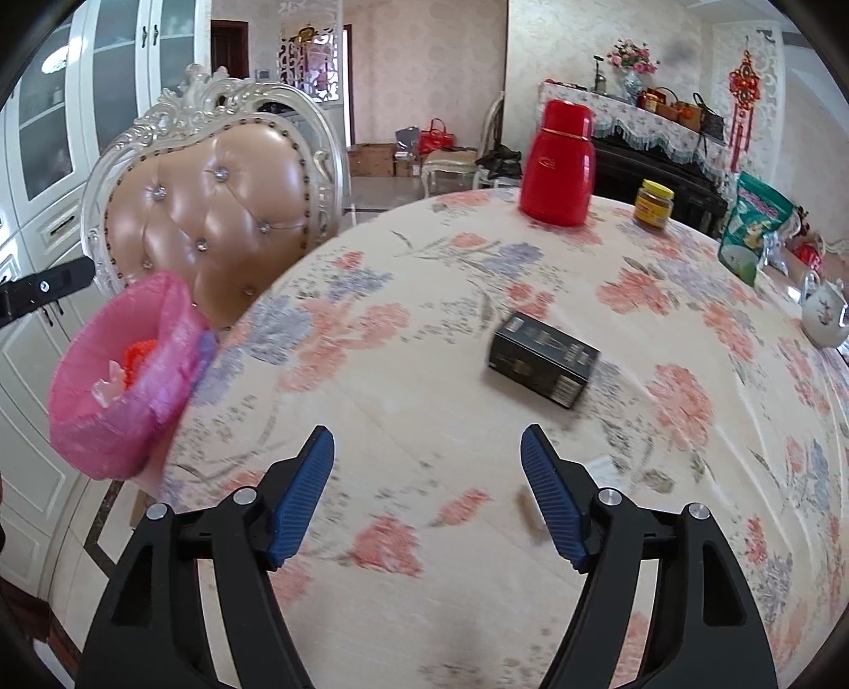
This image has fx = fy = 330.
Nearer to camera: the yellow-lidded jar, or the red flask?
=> red flask
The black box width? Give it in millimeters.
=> 54
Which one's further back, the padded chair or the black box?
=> padded chair
